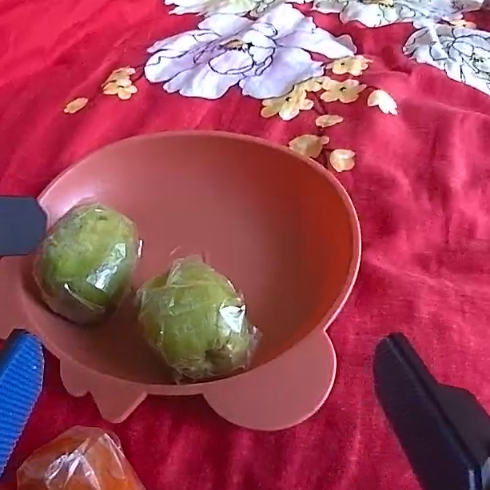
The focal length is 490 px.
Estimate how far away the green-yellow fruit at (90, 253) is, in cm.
21.0
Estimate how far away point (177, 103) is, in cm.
30.9
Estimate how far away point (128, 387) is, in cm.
16.9
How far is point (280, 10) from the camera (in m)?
0.400
